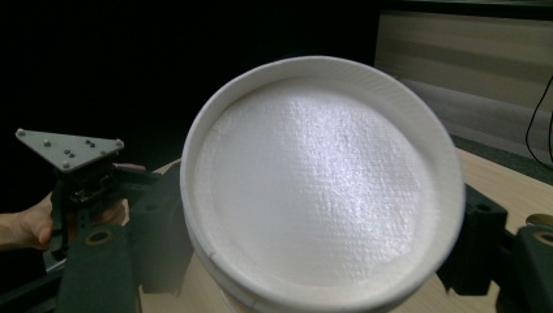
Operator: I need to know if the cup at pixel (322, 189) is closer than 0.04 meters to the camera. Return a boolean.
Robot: False
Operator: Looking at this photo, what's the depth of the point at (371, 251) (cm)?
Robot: About 7.2 centimeters.
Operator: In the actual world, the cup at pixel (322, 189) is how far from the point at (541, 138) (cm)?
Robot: About 175.2 centimeters.
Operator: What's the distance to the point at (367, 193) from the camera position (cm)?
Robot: About 8.1 centimeters.
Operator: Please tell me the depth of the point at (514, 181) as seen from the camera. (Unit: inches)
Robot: About 17.2 inches.
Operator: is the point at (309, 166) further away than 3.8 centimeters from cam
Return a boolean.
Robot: True
